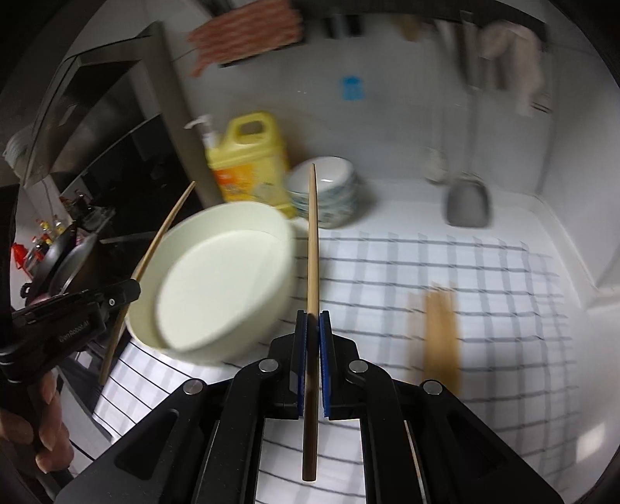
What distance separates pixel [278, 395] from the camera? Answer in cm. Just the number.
6.7
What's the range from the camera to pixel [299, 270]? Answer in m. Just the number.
0.372
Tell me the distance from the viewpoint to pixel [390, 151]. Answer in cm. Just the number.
39.2
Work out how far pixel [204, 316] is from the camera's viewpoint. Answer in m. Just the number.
0.319
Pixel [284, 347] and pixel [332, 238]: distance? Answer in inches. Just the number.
12.3
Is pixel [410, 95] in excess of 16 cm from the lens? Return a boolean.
True
